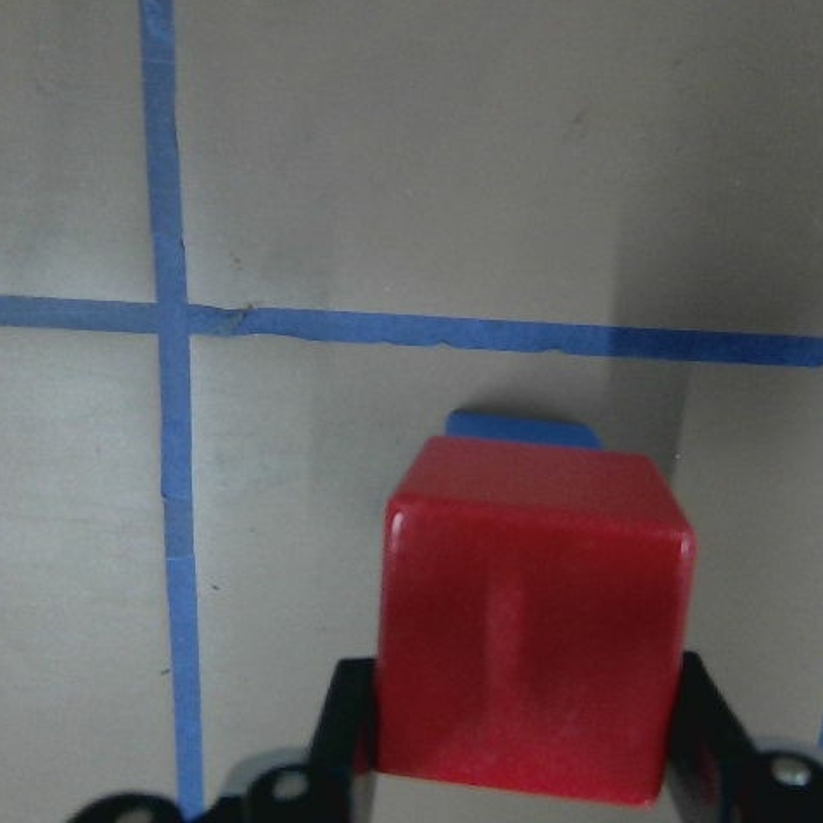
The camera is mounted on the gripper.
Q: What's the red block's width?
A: Approx. 4.8 centimetres.
